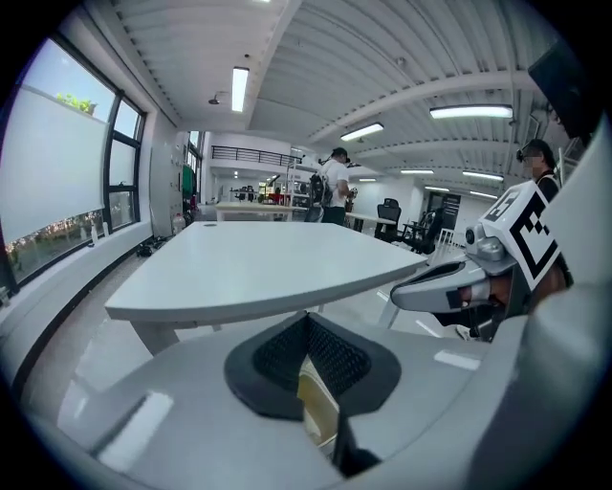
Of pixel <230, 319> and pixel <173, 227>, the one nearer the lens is pixel <230, 319>.
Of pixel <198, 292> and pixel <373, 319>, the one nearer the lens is pixel <198, 292>.
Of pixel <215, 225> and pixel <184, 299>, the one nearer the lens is pixel <184, 299>.
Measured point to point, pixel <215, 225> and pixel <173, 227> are 104.2 inches apart.
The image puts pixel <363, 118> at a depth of 84.1 inches.
